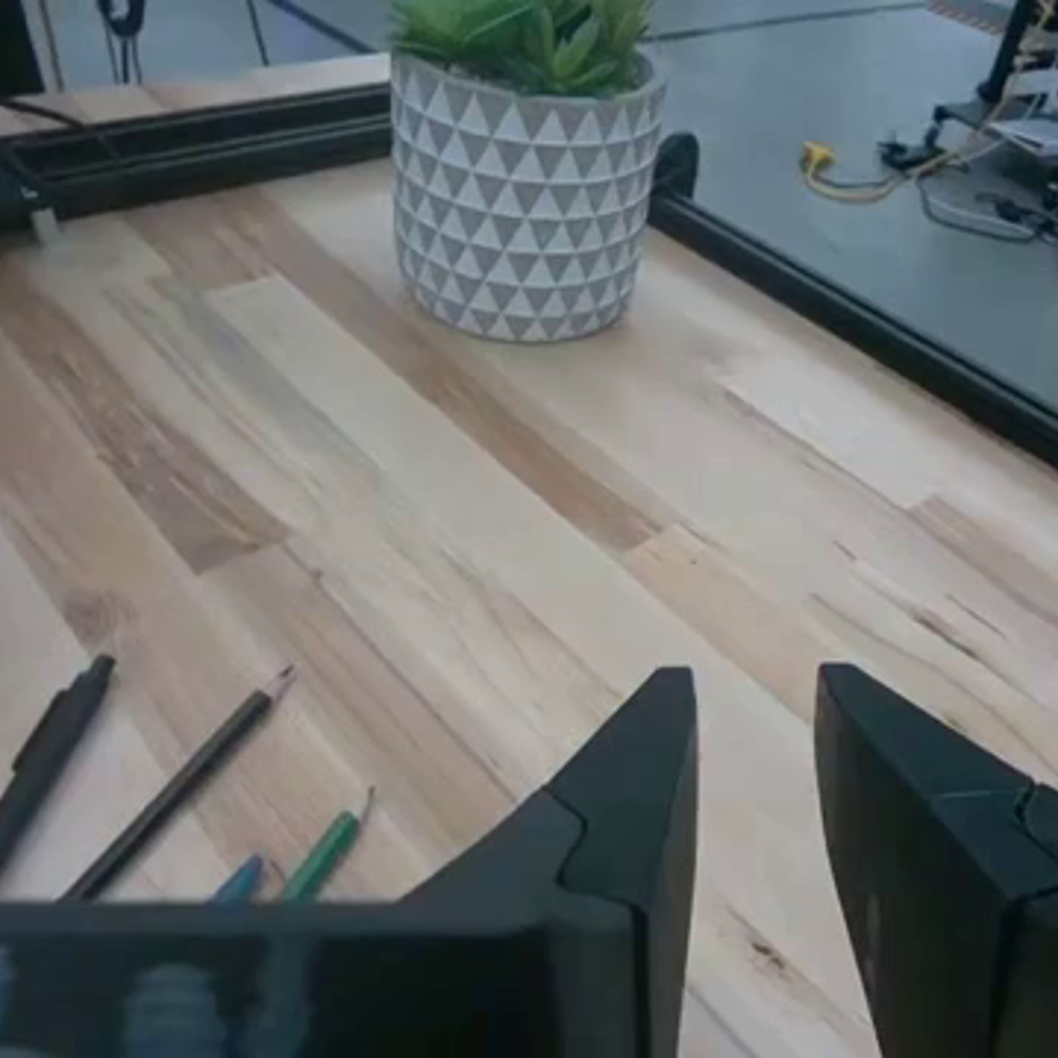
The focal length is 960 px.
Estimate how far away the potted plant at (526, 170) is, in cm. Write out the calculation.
True size ≈ 12.3 cm
Opposite edges: (398, 170), (650, 170)
Size in pixels = 650 − 398 = 252 px
Distance from the camera = focal length × true size ÷ size in pixels = 960 × 12.3 ÷ 252 = 46.9 cm
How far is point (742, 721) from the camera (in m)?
0.341
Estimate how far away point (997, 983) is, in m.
0.065
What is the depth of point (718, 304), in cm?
56.7
